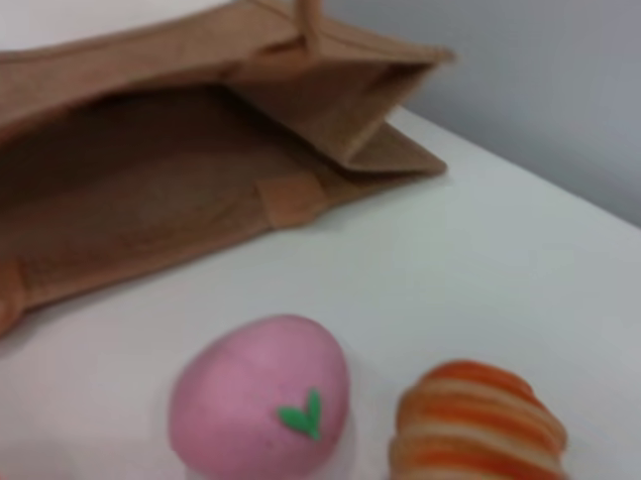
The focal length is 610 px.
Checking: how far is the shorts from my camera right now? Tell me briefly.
The camera can't see the shorts from here.

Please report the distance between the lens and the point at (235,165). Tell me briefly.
From the lens, the point at (235,165) is about 36.2 cm away.

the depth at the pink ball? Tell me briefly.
In this image, the depth of the pink ball is roughly 19.8 cm.

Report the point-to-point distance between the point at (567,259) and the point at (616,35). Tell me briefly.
From the point at (567,259) to the point at (616,35) it is 13.4 cm.

